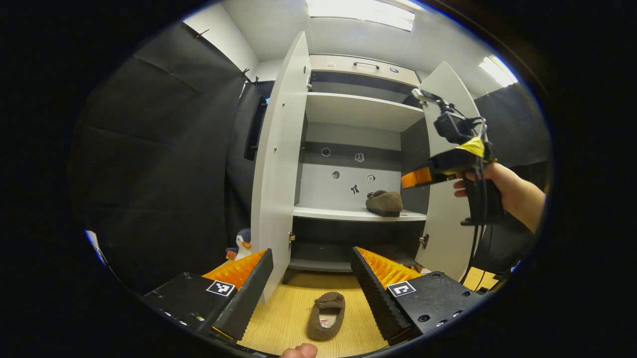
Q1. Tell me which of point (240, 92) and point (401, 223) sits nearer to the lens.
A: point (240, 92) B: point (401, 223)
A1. B

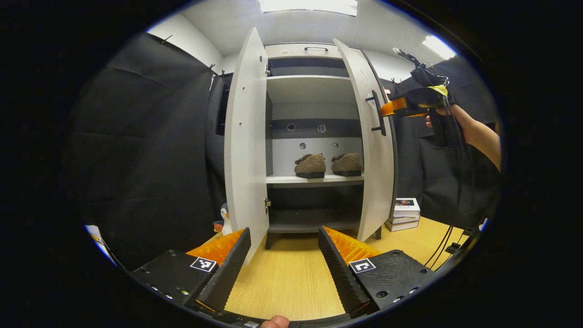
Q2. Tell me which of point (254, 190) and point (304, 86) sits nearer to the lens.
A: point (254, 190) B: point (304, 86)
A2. A

